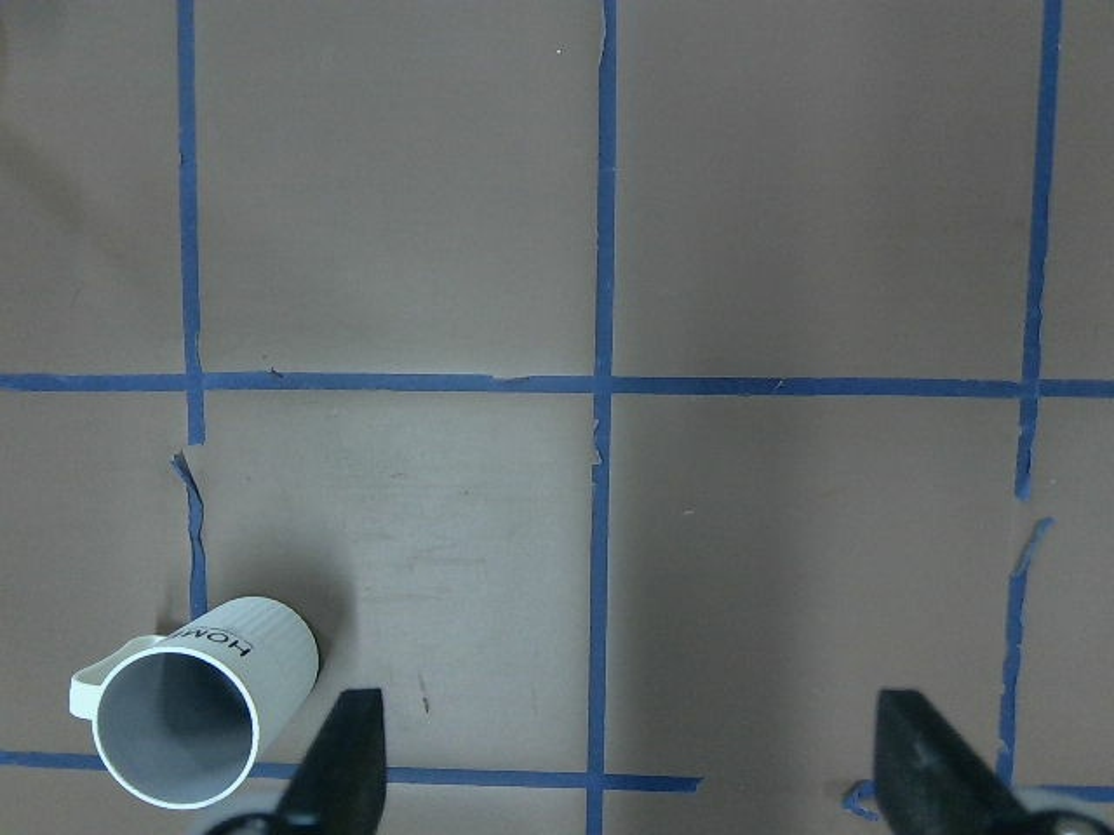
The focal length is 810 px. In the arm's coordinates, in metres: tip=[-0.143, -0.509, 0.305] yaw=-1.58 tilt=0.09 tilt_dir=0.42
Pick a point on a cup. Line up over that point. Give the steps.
Cup: pixel (183, 708)
Spot straight below the gripper: (607, 499)
Offset right in the picture ≈ -0.236 m
Offset up in the picture ≈ -0.106 m
Picture right, in the arm's axes = (cos(yaw), sin(yaw)) = (cos(-1.58), sin(-1.58)) = (-0.009, -1.000)
Picture up, in the arm's axes = (-sin(yaw), cos(yaw)) = (1.000, -0.009)
Move = offset right * picture right + offset up * picture up = -0.236 * (-0.009, -1.000) + (-0.106) * (1.000, -0.009) = (-0.104, 0.237) m
Goal = tip + move = (-0.143, -0.509) + (-0.104, 0.237) = (-0.247, -0.272) m
Distance to move = sqrt((-0.104)^2 + 0.237^2) = 0.259 m
Lined up before the move (within 0.02 m)? 0.259 >= 0.02, so no
